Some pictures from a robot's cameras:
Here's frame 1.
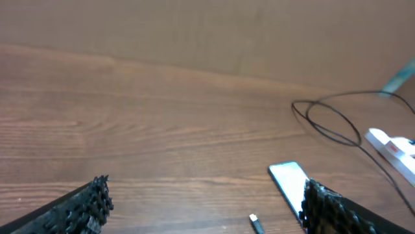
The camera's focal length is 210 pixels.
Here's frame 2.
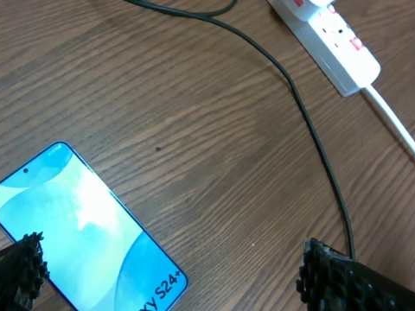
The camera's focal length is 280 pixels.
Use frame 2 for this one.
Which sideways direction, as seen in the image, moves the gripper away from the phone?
right
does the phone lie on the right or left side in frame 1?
right
